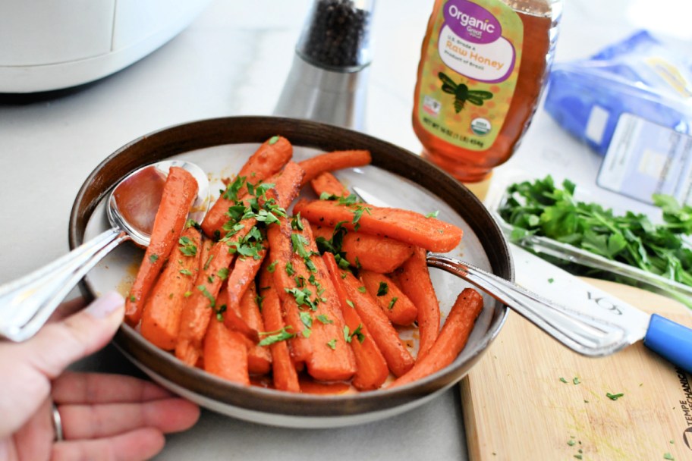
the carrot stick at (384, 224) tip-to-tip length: 3.4 inches.
